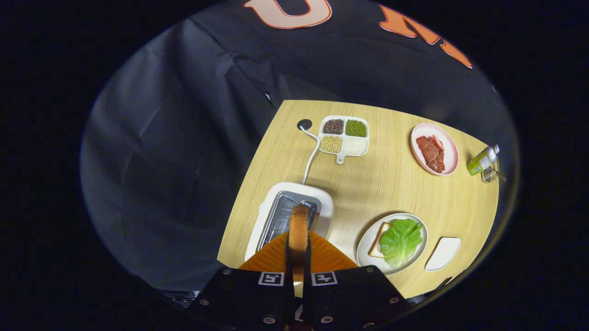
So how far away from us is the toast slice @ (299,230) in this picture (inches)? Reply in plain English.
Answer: From the viewpoint of this photo, the toast slice @ (299,230) is 4.6 in away.
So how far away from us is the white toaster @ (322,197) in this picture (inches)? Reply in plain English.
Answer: From the viewpoint of this photo, the white toaster @ (322,197) is 9.9 in away.
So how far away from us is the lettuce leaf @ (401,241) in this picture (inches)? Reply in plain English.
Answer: From the viewpoint of this photo, the lettuce leaf @ (401,241) is 11.1 in away.
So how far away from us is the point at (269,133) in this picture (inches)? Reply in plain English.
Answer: From the viewpoint of this photo, the point at (269,133) is 23.4 in away.
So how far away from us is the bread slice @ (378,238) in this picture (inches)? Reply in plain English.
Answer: From the viewpoint of this photo, the bread slice @ (378,238) is 12.4 in away.
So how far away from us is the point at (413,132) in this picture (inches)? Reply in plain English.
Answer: From the viewpoint of this photo, the point at (413,132) is 15.3 in away.
